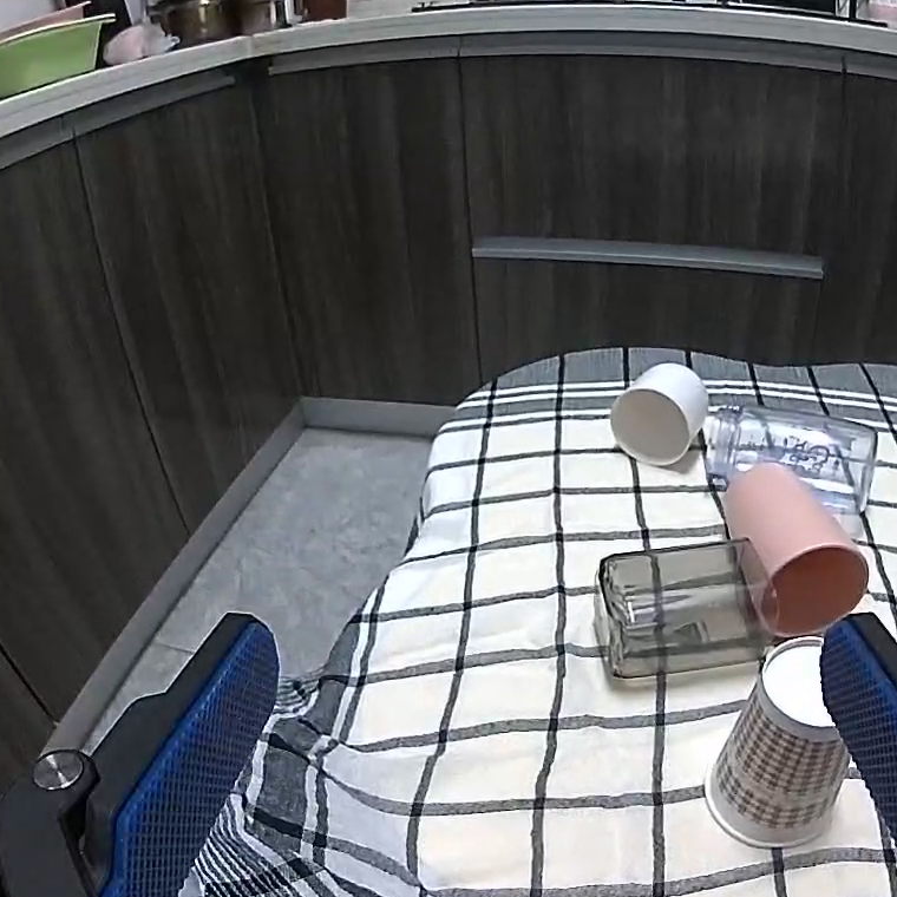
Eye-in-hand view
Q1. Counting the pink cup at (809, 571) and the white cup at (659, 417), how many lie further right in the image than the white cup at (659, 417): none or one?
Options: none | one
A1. one

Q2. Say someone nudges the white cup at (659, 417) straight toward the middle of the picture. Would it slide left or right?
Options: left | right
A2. left

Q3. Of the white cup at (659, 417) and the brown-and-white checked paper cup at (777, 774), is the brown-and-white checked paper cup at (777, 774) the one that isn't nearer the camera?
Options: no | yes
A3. no

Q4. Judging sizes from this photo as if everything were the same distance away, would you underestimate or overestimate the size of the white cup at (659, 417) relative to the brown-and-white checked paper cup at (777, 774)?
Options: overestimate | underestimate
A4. underestimate

